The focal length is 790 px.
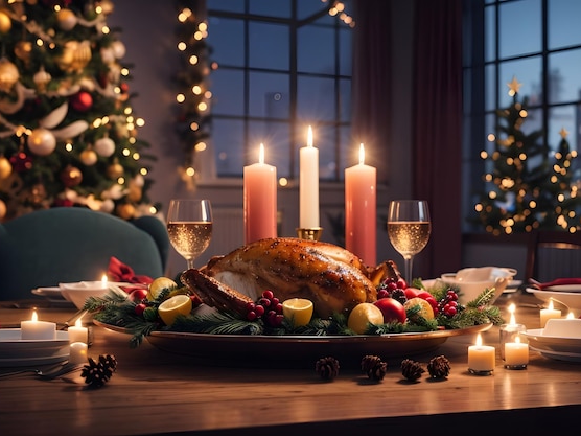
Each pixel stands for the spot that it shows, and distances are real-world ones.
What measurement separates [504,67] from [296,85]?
172 cm

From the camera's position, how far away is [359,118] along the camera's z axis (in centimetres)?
669

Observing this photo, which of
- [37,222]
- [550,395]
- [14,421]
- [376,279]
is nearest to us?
[14,421]

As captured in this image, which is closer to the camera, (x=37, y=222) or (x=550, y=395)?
(x=550, y=395)

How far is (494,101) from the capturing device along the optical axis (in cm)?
650

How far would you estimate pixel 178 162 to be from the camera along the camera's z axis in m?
6.09

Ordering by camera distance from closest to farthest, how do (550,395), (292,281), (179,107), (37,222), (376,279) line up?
(550,395) → (292,281) → (376,279) → (37,222) → (179,107)

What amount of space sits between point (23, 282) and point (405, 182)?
4812 mm

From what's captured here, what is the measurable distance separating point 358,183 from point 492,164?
5.33m

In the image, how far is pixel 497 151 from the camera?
6.12m

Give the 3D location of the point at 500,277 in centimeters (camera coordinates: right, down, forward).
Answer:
(41, 12, 154)

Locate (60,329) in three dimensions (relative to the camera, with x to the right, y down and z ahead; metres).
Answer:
(-0.37, 0.18, 1.27)

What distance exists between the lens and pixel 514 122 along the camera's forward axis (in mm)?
5929

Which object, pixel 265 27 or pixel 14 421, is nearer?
pixel 14 421

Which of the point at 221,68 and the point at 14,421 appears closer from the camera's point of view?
the point at 14,421

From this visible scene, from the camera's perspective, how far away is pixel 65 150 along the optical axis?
15.5ft

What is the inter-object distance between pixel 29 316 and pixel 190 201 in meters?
0.39

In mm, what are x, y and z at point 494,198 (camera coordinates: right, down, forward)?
(1560, -152, 6054)

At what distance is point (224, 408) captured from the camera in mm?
718

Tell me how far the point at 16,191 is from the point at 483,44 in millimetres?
3949

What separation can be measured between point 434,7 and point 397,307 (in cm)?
592

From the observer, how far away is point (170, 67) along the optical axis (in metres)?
6.08

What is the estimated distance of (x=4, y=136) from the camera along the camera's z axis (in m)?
4.59
